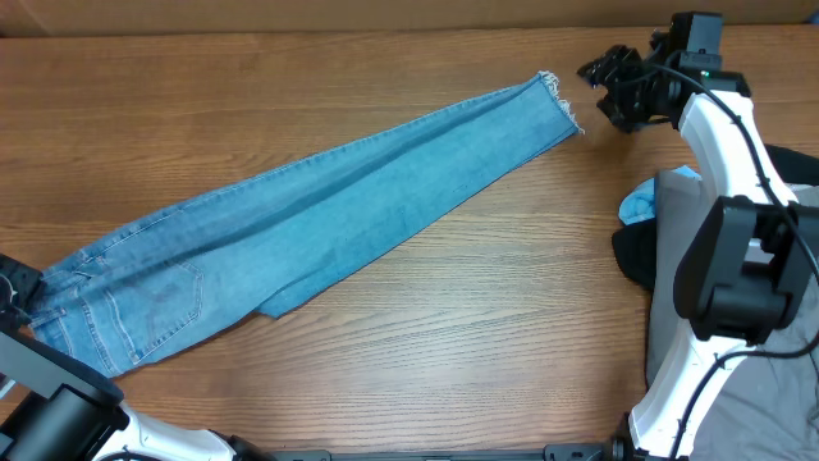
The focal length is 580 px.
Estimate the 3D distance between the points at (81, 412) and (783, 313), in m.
0.613
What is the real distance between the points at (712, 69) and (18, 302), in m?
0.908
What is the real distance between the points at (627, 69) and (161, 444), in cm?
73.9
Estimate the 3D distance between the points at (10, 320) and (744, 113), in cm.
90.0
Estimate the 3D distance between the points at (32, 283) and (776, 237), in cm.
85.5
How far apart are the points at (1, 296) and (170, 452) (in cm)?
31.1
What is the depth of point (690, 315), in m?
0.550
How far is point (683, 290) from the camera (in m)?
0.567
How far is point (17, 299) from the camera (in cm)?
73.1
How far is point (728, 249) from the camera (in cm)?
51.7
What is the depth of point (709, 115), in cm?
61.9
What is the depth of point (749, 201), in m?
0.517
